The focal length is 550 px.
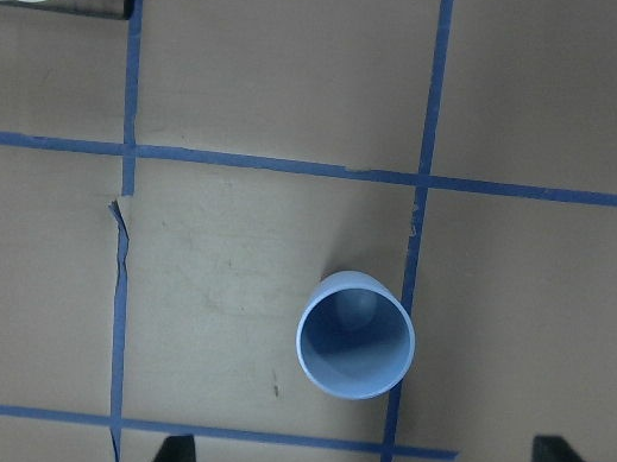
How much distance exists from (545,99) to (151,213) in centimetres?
33.3

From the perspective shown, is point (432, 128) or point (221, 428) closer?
point (432, 128)

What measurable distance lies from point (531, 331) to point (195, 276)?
0.955ft

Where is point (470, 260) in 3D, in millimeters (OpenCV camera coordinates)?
(136, 25, 461)

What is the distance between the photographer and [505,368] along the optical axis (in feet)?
1.548

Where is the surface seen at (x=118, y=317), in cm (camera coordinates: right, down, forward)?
(-16.3, 7.5, 47.4)

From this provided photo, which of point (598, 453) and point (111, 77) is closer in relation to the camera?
point (111, 77)

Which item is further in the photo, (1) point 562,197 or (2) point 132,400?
(2) point 132,400

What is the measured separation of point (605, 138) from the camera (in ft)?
1.460

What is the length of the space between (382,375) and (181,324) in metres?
0.186

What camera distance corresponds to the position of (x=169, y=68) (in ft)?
1.466

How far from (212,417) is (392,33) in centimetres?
35.7

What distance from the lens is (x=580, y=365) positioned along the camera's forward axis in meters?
0.469

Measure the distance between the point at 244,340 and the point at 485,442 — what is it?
23.2cm

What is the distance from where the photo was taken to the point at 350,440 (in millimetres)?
483

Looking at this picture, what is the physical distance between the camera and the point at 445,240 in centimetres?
45.9

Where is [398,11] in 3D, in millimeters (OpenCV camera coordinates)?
(71, -172, 438)

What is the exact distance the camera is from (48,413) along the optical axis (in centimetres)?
48.6

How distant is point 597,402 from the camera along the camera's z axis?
1.549ft

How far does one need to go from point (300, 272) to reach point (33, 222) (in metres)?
0.226

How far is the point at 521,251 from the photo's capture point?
18.04 inches
